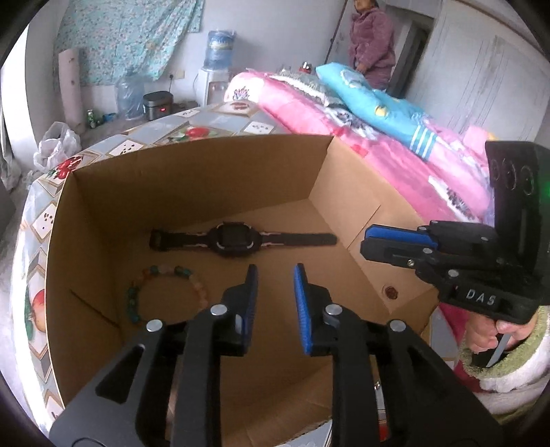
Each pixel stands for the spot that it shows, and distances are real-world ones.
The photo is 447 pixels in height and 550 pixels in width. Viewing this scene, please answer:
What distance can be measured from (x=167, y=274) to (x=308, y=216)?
0.209m

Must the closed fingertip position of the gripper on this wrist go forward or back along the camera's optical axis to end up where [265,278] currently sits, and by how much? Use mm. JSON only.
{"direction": "forward", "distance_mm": 102}

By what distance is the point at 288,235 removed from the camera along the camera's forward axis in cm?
27.7

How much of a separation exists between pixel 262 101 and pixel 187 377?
74.3cm

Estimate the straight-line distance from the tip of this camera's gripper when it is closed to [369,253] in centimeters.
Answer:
7.3

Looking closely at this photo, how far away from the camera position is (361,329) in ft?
0.220

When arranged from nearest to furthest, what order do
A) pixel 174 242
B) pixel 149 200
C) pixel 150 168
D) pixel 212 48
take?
pixel 150 168 < pixel 149 200 < pixel 174 242 < pixel 212 48

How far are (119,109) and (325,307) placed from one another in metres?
2.084

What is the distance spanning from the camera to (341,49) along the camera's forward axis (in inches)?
74.01

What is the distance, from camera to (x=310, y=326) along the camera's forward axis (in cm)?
7.7

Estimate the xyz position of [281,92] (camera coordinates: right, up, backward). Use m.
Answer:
(0.016, 0.420, -0.612)

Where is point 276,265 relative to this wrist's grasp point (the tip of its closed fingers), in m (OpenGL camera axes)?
(0.001, -0.020, -0.116)

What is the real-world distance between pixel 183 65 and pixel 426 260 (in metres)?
2.169

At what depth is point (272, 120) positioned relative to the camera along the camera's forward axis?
51.2 cm

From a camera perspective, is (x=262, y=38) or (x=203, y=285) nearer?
(x=203, y=285)

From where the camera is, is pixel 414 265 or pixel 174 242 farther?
pixel 174 242

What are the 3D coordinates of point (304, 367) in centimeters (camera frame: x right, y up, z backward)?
(2.8, -14.6, -17.1)

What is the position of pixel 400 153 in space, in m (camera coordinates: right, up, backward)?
(0.370, 0.195, -0.529)

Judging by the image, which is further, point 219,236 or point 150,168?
point 219,236

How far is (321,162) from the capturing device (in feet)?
0.925

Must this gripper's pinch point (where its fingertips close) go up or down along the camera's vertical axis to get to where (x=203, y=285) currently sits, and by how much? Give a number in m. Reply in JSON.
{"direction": "down", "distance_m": 0.036}

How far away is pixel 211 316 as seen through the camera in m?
0.075

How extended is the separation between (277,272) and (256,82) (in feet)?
2.391

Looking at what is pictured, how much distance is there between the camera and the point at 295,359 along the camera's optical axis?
17.6 cm

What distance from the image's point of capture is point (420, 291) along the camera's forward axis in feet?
0.609

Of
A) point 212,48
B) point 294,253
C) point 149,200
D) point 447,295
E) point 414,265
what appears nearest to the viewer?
point 447,295
